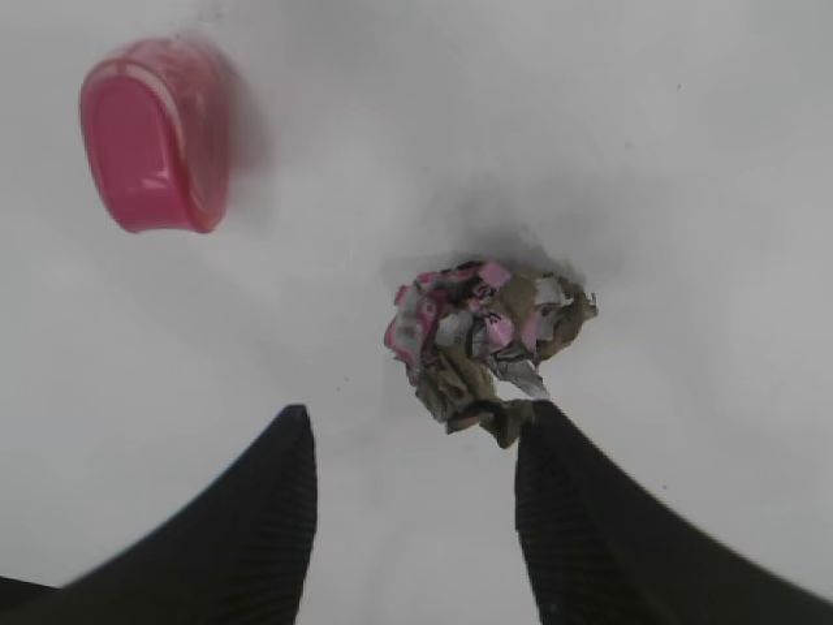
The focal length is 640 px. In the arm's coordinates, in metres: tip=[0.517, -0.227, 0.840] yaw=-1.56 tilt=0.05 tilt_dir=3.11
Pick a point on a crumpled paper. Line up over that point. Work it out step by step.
Crumpled paper: pixel (484, 340)
Spot straight below the gripper: (410, 336)
Error right in the picture ≈ 0.019 m
Error up in the picture ≈ -0.005 m
Picture right, in the arm's axes = (cos(yaw), sin(yaw)) = (cos(-1.56), sin(-1.56)) = (0.011, -1.000)
Picture up, in the arm's axes = (-sin(yaw), cos(yaw)) = (1.000, 0.011)
Move = error right × picture right + error up × picture up = 0.019 × (0.011, -1.000) + (-0.005) × (1.000, 0.011) = (-0.005, -0.019) m
Target = tip + move = (0.517, -0.227) + (-0.005, -0.019) = (0.512, -0.246) m
Distance to move = √((-0.005)² + (-0.019)²) = 0.01965 m
Lined up before moving (within 0.02 m)? 0.01965 < 0.02, so yes
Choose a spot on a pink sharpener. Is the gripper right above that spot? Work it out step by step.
Pink sharpener: pixel (159, 134)
Spot straight below the gripper: (410, 336)
Error right in the picture ≈ -0.046 m
Error up in the picture ≈ 0.049 m
Picture right, in the arm's axes = (cos(yaw), sin(yaw)) = (cos(-1.56), sin(-1.56)) = (0.011, -1.000)
Picture up, in the arm's axes = (-sin(yaw), cos(yaw)) = (1.000, 0.011)
Move = error right × picture right + error up × picture up = -0.046 × (0.011, -1.000) + 0.049 × (1.000, 0.011) = (0.048, 0.047) m
Target = tip + move = (0.517, -0.227) + (0.048, 0.047) = (0.565, -0.180) m
Distance to move = √(0.048² + 0.047²) = 0.067 m
Lined up (within 0.02 m)? 0.067 ≥ 0.02, so no
